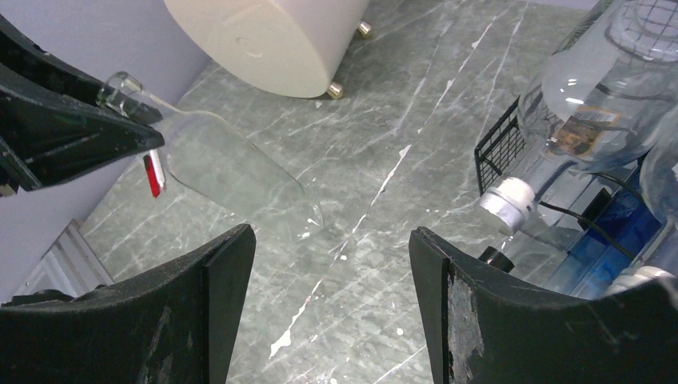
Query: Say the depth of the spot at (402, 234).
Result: Estimated at 42.9 cm.
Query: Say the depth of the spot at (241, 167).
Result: Estimated at 31.2 cm.
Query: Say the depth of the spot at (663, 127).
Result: Estimated at 22.7 cm.
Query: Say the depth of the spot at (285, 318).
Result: Estimated at 44.2 cm.
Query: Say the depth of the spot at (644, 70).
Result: Estimated at 22.2 cm.
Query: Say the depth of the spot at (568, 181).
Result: Estimated at 29.8 cm.
